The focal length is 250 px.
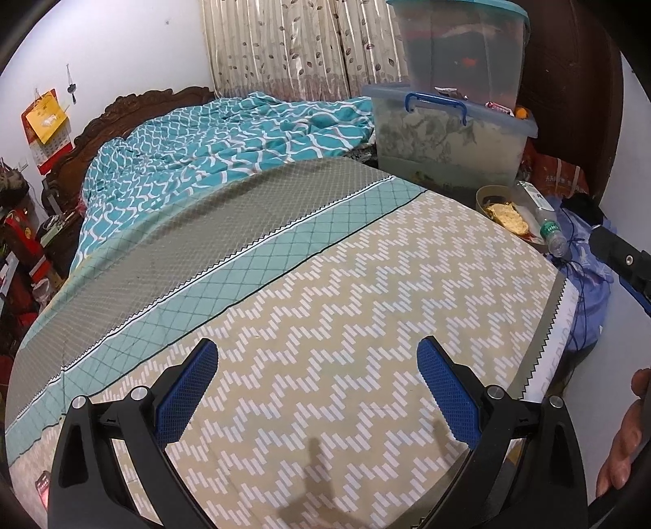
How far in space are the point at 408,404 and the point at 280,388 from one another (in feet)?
0.372

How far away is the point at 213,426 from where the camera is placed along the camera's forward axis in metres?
0.180

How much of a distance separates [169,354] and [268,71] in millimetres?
1901

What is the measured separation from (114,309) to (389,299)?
412 millimetres

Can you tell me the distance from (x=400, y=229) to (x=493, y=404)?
31.7 centimetres

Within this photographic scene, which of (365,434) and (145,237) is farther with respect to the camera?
(145,237)

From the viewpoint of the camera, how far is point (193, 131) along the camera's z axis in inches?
55.96

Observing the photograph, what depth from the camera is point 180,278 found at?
332 millimetres

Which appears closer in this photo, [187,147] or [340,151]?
[340,151]

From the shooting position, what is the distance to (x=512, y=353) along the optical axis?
190mm

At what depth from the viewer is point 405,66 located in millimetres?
856

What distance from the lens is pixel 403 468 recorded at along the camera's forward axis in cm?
14.4

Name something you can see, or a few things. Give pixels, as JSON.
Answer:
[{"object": "rumpled teal quilt", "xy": [227, 147]}]

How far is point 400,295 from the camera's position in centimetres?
26.5

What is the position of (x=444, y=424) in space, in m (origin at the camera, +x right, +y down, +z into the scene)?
(0.106, 0.128, 0.163)

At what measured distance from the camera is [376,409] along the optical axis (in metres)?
0.184

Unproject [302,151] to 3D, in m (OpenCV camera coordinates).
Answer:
(-0.046, -0.342, 0.643)

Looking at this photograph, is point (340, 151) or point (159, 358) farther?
point (340, 151)
